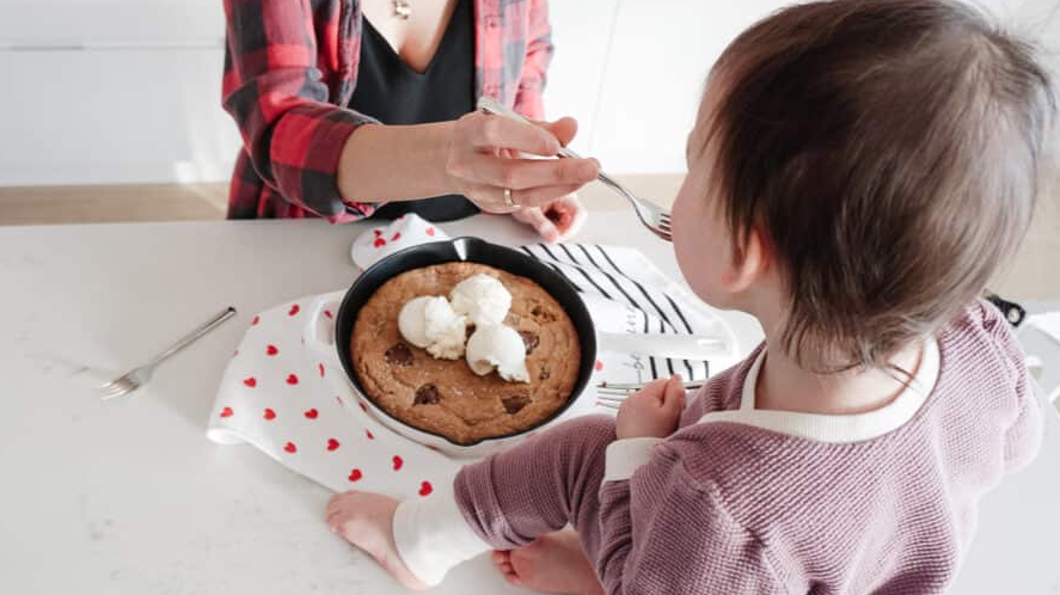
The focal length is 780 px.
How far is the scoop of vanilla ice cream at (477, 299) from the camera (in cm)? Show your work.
Edge pixels: (449, 299), (512, 299)
Actual span ≈ 6.2 cm
Span in the image = 512 − 449 = 63 px
Depth = focal length × actual span / span in the image = 780 × 6.2 / 63 = 76.8 cm
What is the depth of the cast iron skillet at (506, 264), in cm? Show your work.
Edge pixels: (335, 345), (597, 345)
Actual span ≈ 27.4 cm
Span in the image = 597 − 335 = 262 px
Depth = focal length × actual span / span in the image = 780 × 27.4 / 262 = 81.6 cm
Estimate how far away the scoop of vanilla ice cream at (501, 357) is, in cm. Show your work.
Edge pixels: (464, 354), (526, 354)
Actual span ≈ 5.9 cm
Span in the image = 526 − 464 = 62 px
Depth = focal length × actual span / span in the image = 780 × 5.9 / 62 = 74.2 cm
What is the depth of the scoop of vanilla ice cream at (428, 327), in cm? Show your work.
Edge pixels: (397, 326), (467, 326)
Actual span ≈ 6.8 cm
Span in the image = 467 − 397 = 70 px
Depth = focal length × actual span / span in the image = 780 × 6.8 / 70 = 75.8 cm
